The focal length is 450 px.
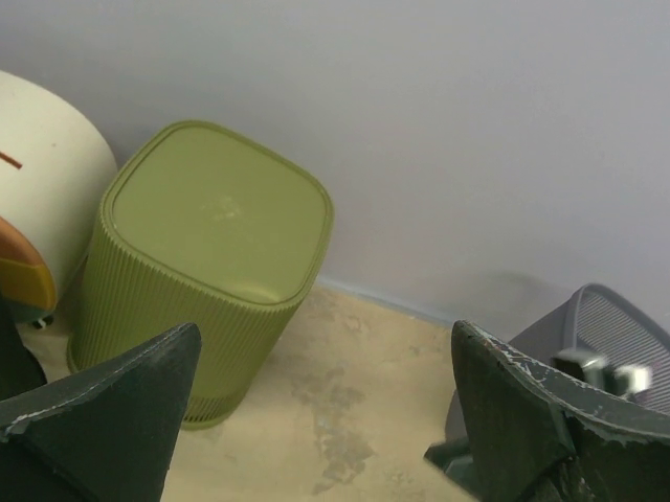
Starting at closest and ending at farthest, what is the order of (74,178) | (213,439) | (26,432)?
(26,432), (74,178), (213,439)

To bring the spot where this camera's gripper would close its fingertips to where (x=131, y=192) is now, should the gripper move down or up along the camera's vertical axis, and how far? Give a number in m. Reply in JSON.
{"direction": "up", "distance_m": 0.076}

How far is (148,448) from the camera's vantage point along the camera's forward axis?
0.106 metres

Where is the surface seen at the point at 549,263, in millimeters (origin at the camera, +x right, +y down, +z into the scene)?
(368, 21, 759)

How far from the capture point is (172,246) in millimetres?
387

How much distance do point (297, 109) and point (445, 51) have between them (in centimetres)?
18.7

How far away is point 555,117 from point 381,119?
0.215 meters

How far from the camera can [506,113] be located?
0.549 meters

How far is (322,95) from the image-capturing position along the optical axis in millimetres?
549

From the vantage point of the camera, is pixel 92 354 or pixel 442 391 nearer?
pixel 92 354

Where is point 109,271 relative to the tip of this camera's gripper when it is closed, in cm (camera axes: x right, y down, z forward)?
(-19.2, -0.8, 24.5)

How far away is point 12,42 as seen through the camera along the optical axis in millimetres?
522

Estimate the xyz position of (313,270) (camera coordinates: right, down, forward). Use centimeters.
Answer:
(-2.0, 1.9, 43.5)

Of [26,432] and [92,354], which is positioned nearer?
[26,432]

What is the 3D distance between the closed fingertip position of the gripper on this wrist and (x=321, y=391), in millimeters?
589

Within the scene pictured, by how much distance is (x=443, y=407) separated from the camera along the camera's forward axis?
30.93 inches

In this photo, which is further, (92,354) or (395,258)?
(395,258)

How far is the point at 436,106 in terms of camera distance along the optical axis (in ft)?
1.799

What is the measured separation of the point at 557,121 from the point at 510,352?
21.01 inches

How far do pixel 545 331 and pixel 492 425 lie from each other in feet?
1.955

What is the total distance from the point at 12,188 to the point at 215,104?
0.794ft

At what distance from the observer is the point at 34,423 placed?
68 millimetres

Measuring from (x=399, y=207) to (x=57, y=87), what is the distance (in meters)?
0.476

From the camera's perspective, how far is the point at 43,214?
0.448m

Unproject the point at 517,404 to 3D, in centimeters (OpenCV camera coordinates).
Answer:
(3.9, 3.3, 9.5)

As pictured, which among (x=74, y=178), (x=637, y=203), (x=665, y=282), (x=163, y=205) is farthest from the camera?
(x=665, y=282)

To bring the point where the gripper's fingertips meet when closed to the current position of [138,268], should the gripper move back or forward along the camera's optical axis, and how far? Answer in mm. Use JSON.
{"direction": "forward", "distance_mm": 227}
